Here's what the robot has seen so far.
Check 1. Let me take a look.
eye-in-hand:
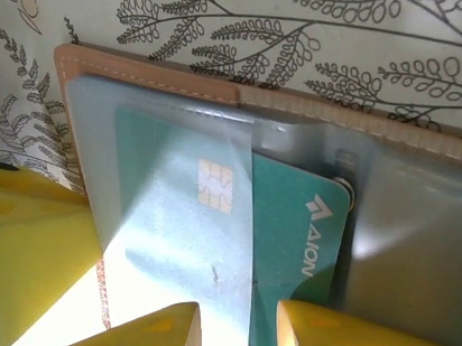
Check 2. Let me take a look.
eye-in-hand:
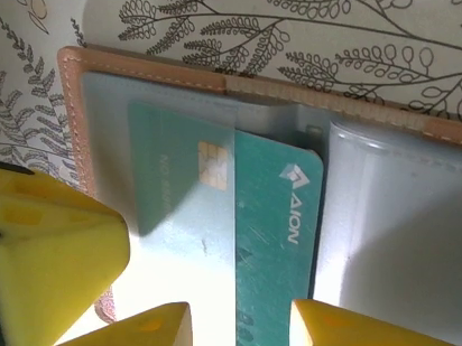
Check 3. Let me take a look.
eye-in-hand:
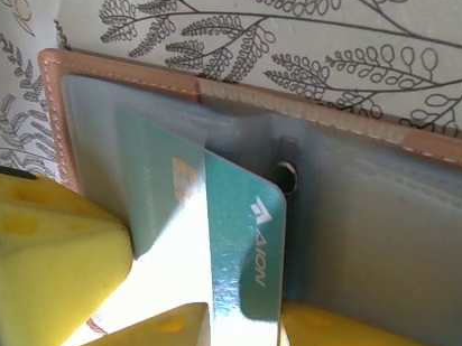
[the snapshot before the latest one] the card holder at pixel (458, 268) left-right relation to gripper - right
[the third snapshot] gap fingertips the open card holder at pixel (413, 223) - 4.4 cm
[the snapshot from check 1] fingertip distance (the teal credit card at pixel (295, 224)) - 2.7 cm
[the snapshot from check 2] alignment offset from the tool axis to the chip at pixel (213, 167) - 0.6 cm left, then 2.5 cm up
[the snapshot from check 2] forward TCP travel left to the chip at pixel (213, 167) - 2.4 cm
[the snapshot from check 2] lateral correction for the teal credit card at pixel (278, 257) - 0.9 cm right
